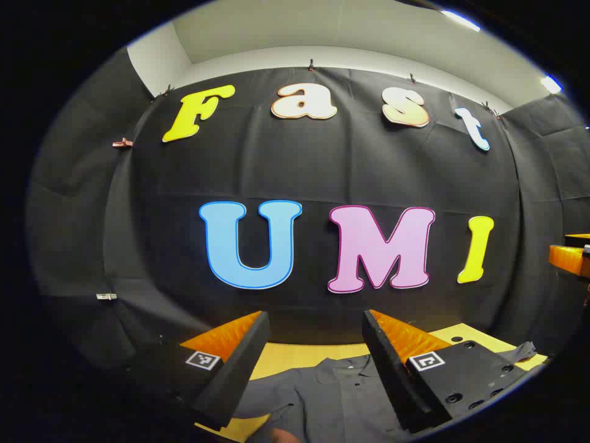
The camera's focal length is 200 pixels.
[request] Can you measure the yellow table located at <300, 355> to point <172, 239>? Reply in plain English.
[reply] The distance is about 26.5 in.
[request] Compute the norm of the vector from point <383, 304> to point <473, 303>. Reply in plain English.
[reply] It comes to 18.8 in.
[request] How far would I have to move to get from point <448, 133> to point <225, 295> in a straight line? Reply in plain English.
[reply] About 42.3 in, straight-line.
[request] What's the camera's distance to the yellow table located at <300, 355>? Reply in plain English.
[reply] The yellow table located at <300, 355> sits about 22.7 in away.
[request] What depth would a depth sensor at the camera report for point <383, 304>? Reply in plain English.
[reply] Somewhere near 22.2 in.
